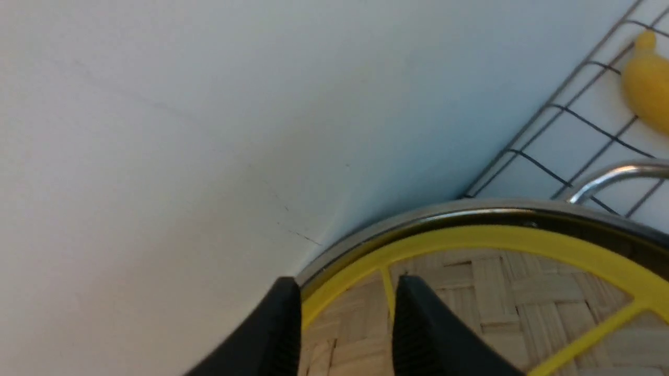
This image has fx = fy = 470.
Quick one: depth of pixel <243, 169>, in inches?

7.0 in

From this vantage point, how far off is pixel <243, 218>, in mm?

193 mm

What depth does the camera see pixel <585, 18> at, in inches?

11.3 in

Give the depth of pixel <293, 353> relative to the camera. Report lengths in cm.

10.1 cm

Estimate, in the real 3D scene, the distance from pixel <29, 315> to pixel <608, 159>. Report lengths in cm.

32.2 cm

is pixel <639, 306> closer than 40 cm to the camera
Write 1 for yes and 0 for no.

1

